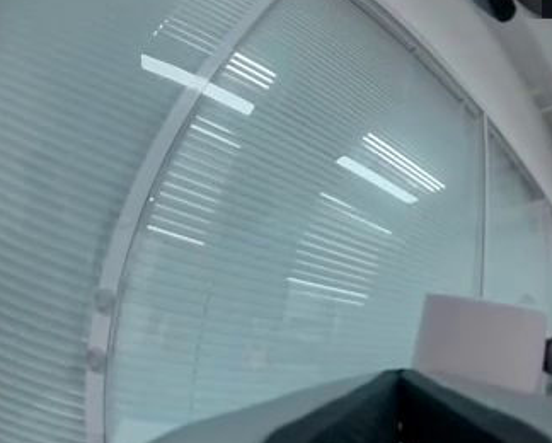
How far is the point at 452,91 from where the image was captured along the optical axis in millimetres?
1086

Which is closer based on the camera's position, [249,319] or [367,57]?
[249,319]

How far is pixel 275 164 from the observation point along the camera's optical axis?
2.147 feet

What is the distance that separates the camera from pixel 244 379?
52.4 centimetres

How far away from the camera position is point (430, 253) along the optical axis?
2.598ft

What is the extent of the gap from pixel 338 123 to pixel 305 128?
11.9 cm

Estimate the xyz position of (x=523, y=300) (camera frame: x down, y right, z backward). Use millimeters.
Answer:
(476, 1451, -1007)

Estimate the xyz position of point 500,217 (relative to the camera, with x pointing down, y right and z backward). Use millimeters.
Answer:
(-54, 1192, -1040)

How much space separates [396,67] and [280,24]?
1.689 feet

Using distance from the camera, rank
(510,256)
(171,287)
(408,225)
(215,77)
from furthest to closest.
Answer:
(510,256), (408,225), (215,77), (171,287)

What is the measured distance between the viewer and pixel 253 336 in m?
0.55

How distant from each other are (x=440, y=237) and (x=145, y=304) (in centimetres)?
93.0

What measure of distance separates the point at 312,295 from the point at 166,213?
1.216 feet

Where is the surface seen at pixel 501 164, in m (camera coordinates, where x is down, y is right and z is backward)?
(-0.404, 1.322, -1.147)

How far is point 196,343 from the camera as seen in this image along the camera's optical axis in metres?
0.51

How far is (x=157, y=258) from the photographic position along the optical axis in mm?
521

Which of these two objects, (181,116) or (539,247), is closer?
(181,116)

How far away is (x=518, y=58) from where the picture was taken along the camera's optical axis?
5.265 feet

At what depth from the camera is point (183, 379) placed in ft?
1.59

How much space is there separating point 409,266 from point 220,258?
576 mm

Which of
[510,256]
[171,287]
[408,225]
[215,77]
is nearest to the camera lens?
[171,287]

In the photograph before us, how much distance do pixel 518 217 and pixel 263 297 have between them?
5.386 ft

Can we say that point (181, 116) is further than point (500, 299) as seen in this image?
No
